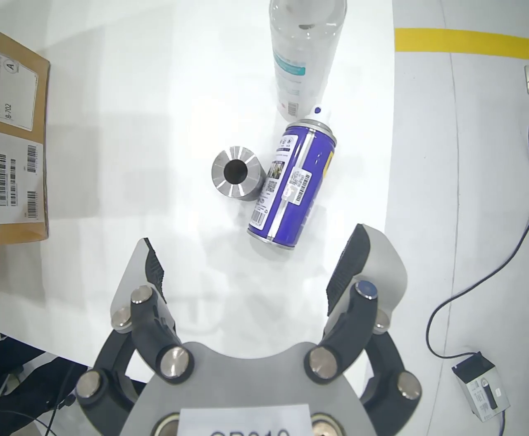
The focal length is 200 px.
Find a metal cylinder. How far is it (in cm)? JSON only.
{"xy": [237, 173], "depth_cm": 15.7}
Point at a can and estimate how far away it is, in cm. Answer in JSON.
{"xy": [307, 144], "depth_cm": 14.9}
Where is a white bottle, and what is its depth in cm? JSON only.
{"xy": [306, 29], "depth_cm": 9.2}
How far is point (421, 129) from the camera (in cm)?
68.1
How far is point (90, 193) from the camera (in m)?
0.237
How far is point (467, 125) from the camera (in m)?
0.656
